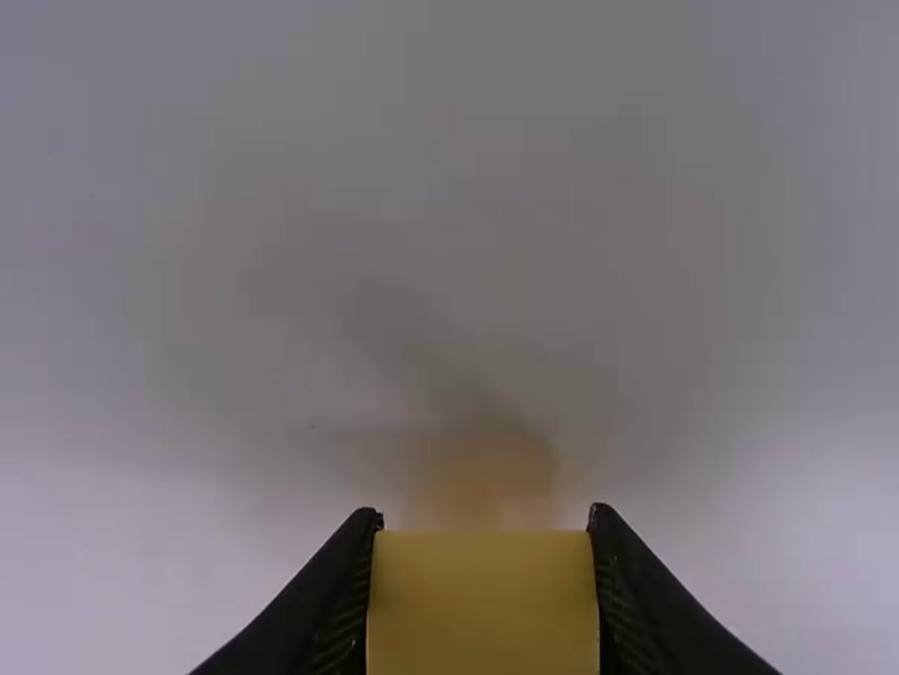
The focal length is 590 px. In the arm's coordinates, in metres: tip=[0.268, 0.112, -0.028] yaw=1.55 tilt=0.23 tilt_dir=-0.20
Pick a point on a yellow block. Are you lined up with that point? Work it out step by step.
Yellow block: pixel (485, 604)
Going straight down, the gripper lands at: (481, 538)
Offset right in the image ≈ 0.001 m
Offset up in the image ≈ 0.006 m, ignoring height (the point only appears below the landing spot because of the viewpoint)
Image right, in the arm's axes = (cos(yaw), sin(yaw)) = (cos(1.55), sin(1.55)) = (0.021, 1.000)
Image up, in the arm's axes = (-sin(yaw), cos(yaw)) = (-1.000, 0.021)
Move = offset right × image right + offset up × image up = 0.001 × (0.021, 1.000) + 0.006 × (-1.000, 0.021) = (-0.006, 0.001) m
Target = tip + move = (0.268, 0.112) + (-0.006, 0.001) = (0.262, 0.113) m
Distance to move = √((-0.006)² + 0.001²) = 0.006 m
Lined up (within 0.02 m)? 0.006 < 0.02, so yes
